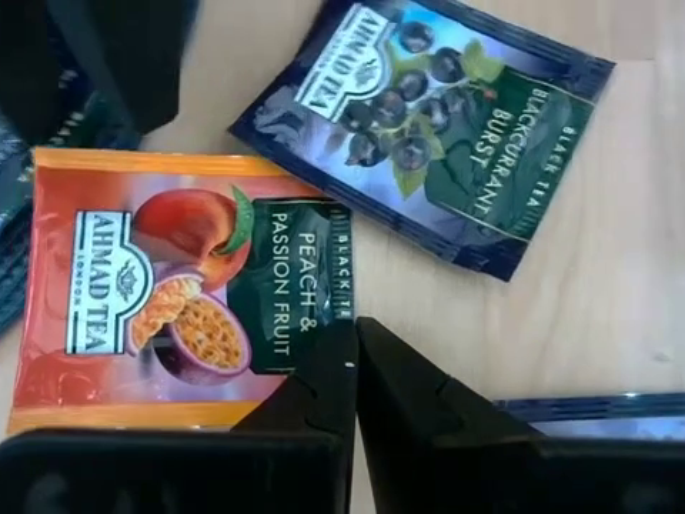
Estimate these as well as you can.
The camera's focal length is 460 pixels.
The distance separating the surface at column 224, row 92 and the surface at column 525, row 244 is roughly 9 centimeters.
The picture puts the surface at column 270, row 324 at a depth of 11 centimeters.
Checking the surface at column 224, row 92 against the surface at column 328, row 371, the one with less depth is the surface at column 328, row 371.
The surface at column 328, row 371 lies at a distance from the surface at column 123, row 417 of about 5 centimeters.
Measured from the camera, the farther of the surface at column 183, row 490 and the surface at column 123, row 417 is the surface at column 123, row 417.
